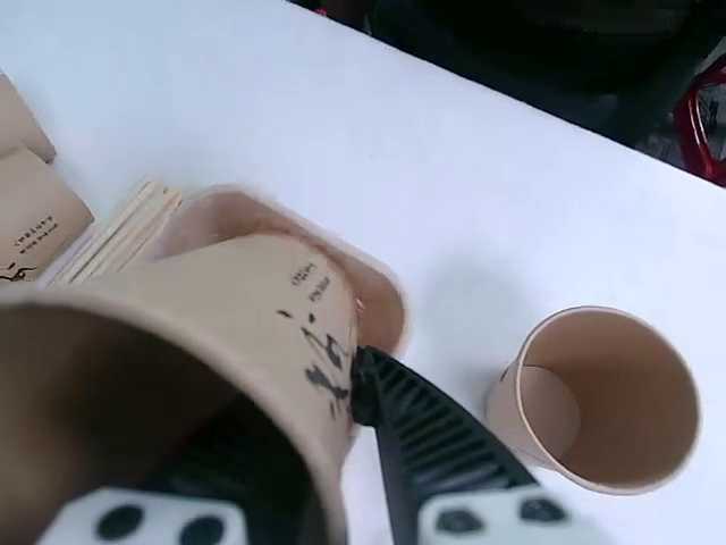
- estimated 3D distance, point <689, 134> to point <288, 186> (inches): 40.5
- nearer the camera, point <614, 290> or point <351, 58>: point <614, 290>
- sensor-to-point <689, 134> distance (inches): 41.0
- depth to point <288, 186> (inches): 13.1
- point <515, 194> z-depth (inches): 13.2
